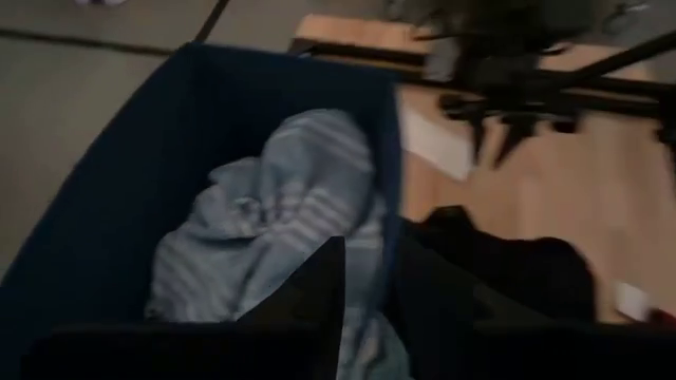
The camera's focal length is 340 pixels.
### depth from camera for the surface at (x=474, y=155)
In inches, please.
19.6 inches.

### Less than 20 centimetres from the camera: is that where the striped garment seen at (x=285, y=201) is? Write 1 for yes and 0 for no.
0

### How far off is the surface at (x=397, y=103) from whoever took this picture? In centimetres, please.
37.9 centimetres.

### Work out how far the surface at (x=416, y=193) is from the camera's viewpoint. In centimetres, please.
59.8 centimetres.

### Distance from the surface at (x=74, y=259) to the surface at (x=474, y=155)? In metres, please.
0.496 metres.

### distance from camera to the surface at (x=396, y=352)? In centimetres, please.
41.3 centimetres.

